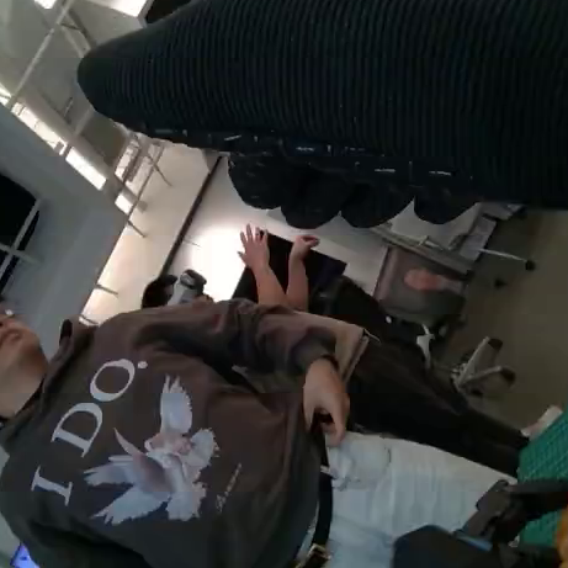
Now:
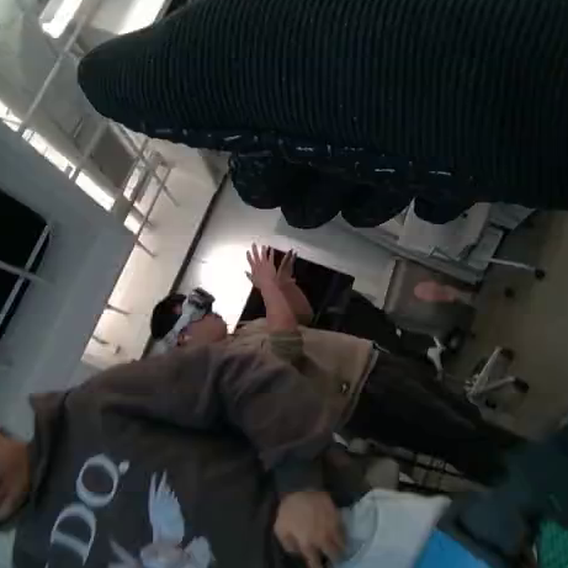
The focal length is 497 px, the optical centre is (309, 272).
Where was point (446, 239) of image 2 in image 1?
[439, 228]
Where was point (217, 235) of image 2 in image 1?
[209, 218]
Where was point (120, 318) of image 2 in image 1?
[109, 298]
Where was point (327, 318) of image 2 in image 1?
[318, 304]
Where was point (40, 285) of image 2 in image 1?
[28, 262]
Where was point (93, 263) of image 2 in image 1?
[82, 242]
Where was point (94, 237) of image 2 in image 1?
[84, 215]
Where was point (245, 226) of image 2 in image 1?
[239, 208]
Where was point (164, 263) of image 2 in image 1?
[155, 244]
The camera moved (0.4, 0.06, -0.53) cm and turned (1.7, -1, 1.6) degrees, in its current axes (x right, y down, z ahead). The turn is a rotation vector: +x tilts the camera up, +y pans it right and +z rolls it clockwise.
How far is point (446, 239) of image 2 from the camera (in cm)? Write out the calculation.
In image 1: (439, 228)
Lens distortion: small
Without the rotation = (439, 228) rotated by (-1.7, 1, -1.6) degrees = (447, 239)
Parallax in x = 447 − 446 = 1 px, too small to triangulate
Depth by eye ≈ 323.2 cm
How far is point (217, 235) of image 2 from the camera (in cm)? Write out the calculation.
In image 1: (209, 218)
Lens distortion: small
Without the rotation = (209, 218) rotated by (-1.7, 1, -1.6) degrees = (217, 236)
Parallax in y = 236 − 235 = 1 px, too small to triangulate
Depth by eye ≈ 463.8 cm
